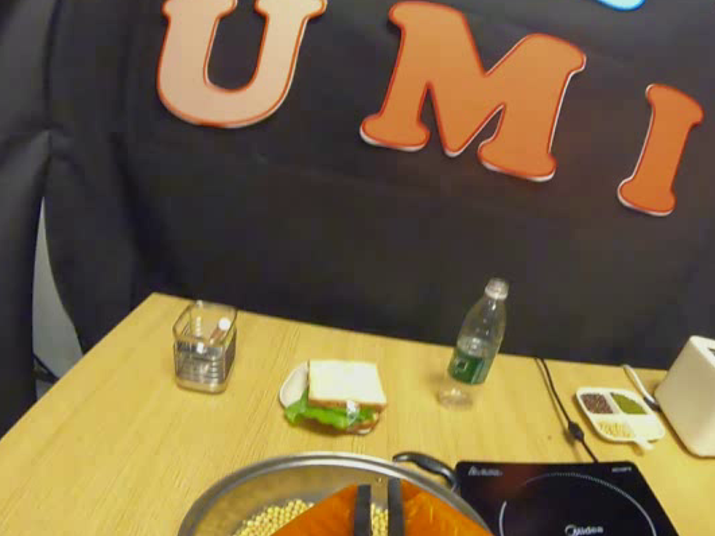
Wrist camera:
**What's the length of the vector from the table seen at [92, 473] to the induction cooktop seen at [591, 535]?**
503 mm

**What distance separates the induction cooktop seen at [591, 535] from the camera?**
288 mm

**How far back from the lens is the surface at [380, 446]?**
454 mm

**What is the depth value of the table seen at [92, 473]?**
324 mm

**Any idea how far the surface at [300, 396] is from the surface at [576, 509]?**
351 mm

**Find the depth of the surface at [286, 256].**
736 mm

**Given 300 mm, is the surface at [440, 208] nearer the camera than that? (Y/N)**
N

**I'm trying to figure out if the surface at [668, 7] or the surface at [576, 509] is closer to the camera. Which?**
the surface at [576, 509]

